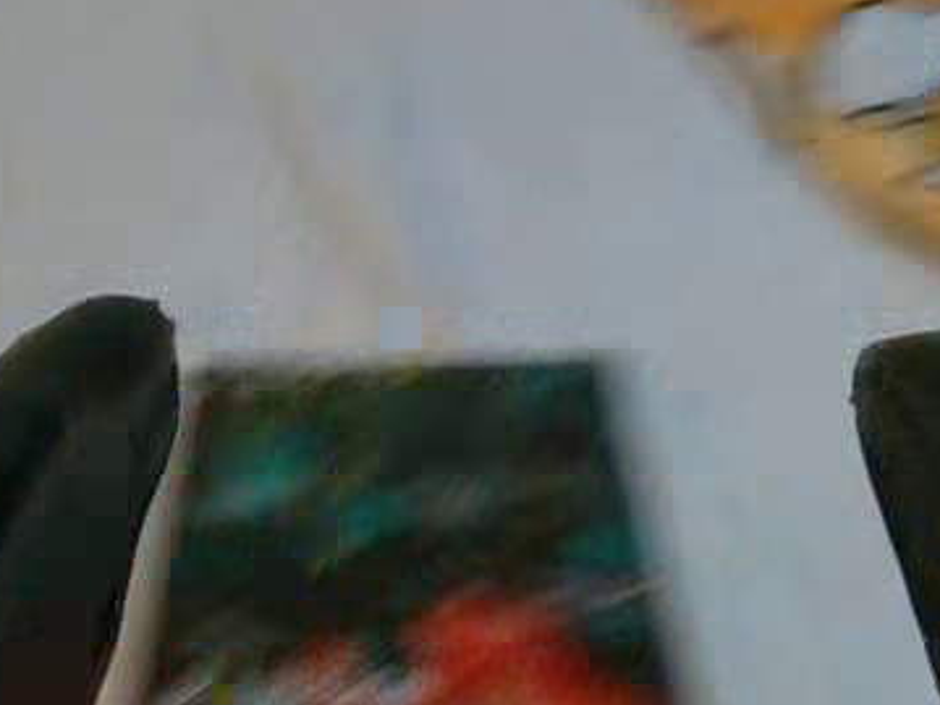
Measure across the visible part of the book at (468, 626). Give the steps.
Real span ≈ 13.5 cm
Endpoints: (163, 626), (658, 626)
Span in the image = 658 − 163 = 495 px
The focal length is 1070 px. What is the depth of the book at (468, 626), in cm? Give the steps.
Depth = focal length × real span ÷ span in the image = 1070 × 13.5 ÷ 495 = 29.2 cm
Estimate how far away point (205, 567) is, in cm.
30.6
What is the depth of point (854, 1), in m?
0.563
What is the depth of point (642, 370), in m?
0.376
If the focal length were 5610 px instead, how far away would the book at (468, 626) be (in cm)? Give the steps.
Depth = focal length × real span ÷ span in the image = 5610 × 13.5 ÷ 495 = 153.0 cm
